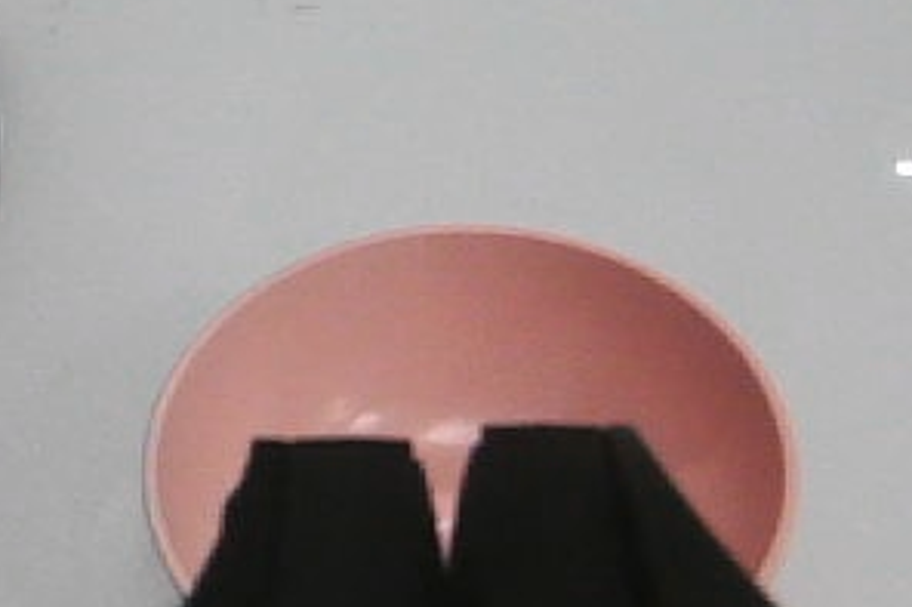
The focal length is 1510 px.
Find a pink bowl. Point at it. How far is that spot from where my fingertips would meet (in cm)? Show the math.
Where the fingertips would meet: pixel (449, 553), depth ≈ 11.7 cm
Pink bowl: pixel (414, 334), depth ≈ 37.2 cm
Forward = object depth - fingertip depth = 37.2 - 11.7 = 25.5 cm
Right of the fingertips ≈ -0.2 cm
Down from the fingertips ≈ 1.6 cm
Straight-line distance = sqrt(forward^2 + right^2 + down^2) = sqrt(25.5^2 + (-0.2)^2 + 1.6^2) = 25.6 cm
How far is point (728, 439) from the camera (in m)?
0.334
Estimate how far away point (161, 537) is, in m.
0.295
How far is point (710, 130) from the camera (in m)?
0.494
